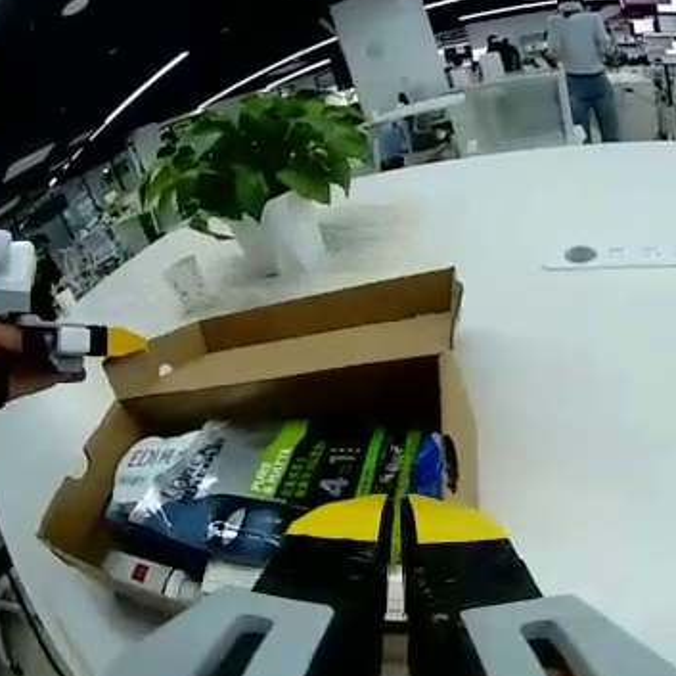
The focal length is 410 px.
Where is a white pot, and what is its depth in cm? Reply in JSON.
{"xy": [282, 246], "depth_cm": 63.3}
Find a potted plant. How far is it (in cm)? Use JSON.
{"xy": [251, 161], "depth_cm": 53.9}
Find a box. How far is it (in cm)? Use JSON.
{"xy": [341, 370], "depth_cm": 24.4}
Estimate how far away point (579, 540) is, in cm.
18.5
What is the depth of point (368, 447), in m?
0.232
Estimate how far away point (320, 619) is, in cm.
5.0
